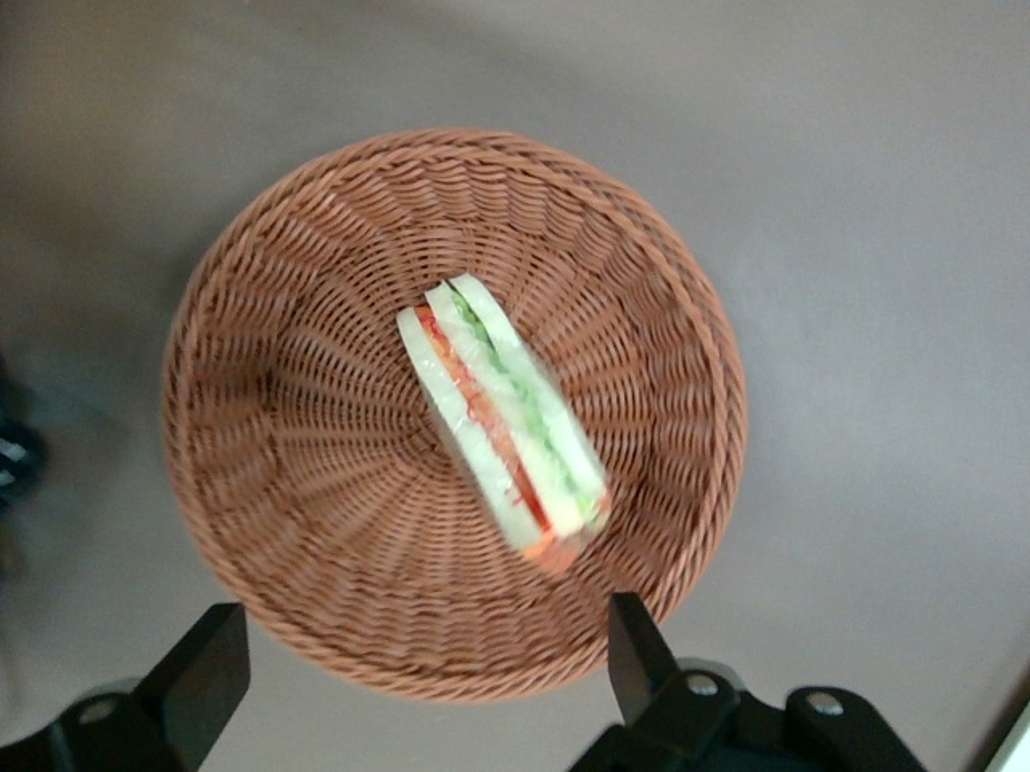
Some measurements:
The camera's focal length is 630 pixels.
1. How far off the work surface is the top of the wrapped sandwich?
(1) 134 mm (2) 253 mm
1
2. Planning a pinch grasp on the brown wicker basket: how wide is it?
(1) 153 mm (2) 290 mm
2
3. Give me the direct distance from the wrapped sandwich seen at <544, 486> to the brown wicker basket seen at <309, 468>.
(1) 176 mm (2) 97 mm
1
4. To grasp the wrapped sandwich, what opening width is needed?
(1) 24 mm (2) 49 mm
2
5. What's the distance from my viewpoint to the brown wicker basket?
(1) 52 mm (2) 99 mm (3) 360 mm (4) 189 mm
3
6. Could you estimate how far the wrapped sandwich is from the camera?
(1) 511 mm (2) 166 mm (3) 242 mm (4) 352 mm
3
